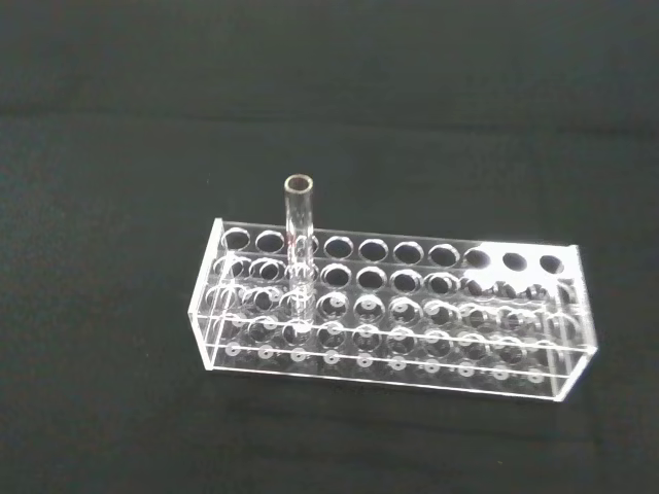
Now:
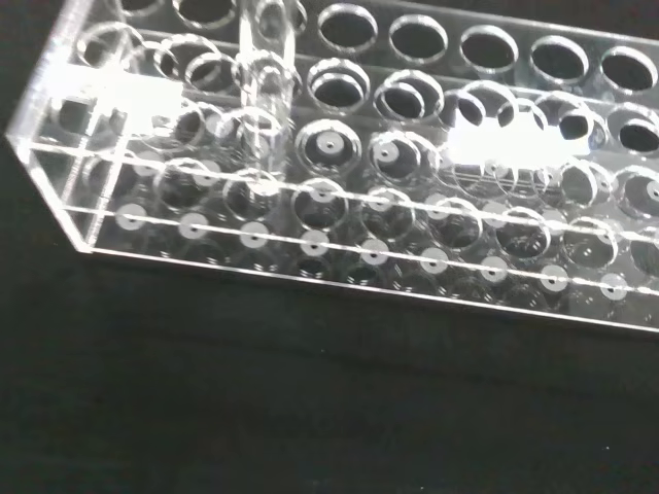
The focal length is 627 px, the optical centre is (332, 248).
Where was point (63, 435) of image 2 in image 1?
[204, 465]
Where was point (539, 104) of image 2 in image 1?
[432, 279]
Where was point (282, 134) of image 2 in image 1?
[309, 300]
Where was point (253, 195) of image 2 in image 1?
[296, 333]
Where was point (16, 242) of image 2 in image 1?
[173, 366]
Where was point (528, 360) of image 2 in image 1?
[453, 415]
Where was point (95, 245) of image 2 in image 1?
[214, 364]
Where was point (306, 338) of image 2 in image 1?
[329, 409]
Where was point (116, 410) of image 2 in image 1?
[231, 451]
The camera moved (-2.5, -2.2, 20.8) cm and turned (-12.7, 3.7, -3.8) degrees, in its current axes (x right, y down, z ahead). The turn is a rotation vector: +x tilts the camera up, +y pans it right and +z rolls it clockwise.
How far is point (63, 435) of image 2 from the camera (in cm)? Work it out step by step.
In image 1: (204, 465)
Lens distortion: small
Without the rotation = (204, 465) rotated by (12.7, -3.7, 3.8) degrees = (159, 311)
Parallax in y = 311 - 435 = -124 px
Pixels from centre = 311 - 248 = 63 px
Depth = (focal length × move down - pixels from centre × move ahead) / parallax = (627 × (-2.2) - 63 × 20.8) / (-124) = (-1379.4 - 1310.4) / (-124) = -2689.8 / (-124) = 21.7 cm
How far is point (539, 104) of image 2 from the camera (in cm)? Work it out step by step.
In image 1: (432, 279)
Lens distortion: small
Without the rotation = (432, 279) rotated by (12.7, -3.7, 3.8) degrees = (394, 145)
Parallax in x = 394 - 539 = -145 px
Pixels from centre = 394 - 332 = 62 px
Depth = (focal length × move right - pixels from centre × move ahead) / parallax = (627 × (-2.5) - 62 × 20.8) / (-145) = (-1567.5 - 1289.6) / (-145) = -2857.1 / (-145) = 19.7 cm
